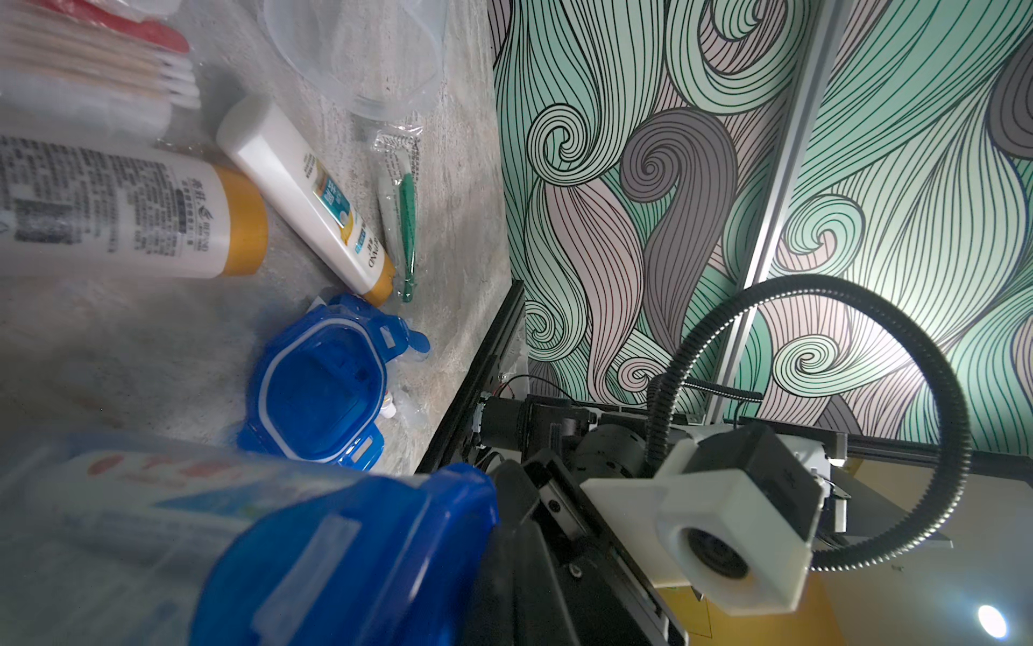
Q: To pick up the white bottle near (x=260, y=138), how wide is it across?
A: about 29 mm
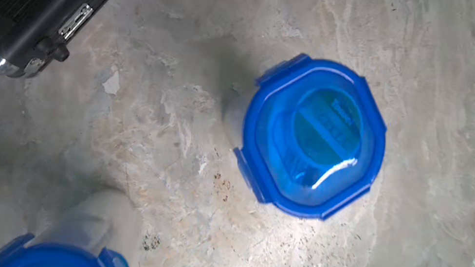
Q: To pick up the blue lid near (x=312, y=152), how wide is it across?
A: about 87 mm
